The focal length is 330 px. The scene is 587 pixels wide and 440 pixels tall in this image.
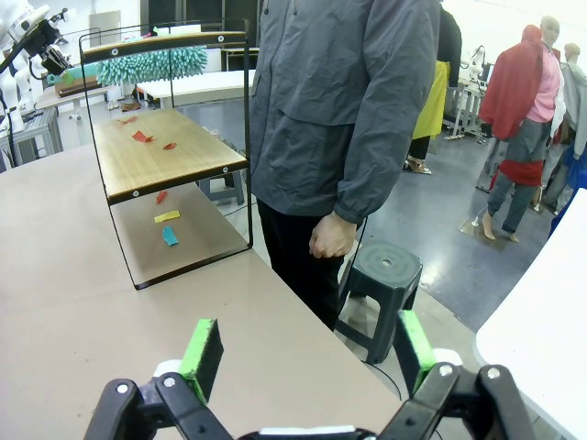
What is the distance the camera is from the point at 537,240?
2.216 meters

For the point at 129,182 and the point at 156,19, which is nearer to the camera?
the point at 129,182

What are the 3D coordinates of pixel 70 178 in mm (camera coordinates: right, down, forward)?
(-621, -137, 761)

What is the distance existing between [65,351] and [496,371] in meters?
0.474

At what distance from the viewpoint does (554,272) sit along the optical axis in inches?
21.04

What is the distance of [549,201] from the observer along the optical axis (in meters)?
2.686

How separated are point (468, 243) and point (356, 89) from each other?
6.471ft

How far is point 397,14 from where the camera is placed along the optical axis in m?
0.439

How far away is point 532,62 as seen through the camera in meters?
1.464

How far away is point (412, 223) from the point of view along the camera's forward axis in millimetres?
2303

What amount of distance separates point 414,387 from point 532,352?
0.447 metres

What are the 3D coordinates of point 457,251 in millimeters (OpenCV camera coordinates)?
(1102, 163, 2045)

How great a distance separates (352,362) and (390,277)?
85.5 cm

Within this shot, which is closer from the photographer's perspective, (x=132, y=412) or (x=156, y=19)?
(x=132, y=412)

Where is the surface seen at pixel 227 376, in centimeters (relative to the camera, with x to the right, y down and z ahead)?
(-8.0, 17.6, 35.9)

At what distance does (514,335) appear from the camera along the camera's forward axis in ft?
1.345

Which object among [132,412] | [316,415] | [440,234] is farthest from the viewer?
[440,234]

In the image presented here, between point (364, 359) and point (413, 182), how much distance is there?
2.007 m

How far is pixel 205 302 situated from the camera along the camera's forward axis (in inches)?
17.90

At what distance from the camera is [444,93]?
2.695 meters

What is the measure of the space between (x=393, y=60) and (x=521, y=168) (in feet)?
6.373

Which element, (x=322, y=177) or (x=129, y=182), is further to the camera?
(x=322, y=177)

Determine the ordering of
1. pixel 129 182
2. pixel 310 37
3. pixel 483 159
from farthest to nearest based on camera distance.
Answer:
pixel 483 159
pixel 310 37
pixel 129 182
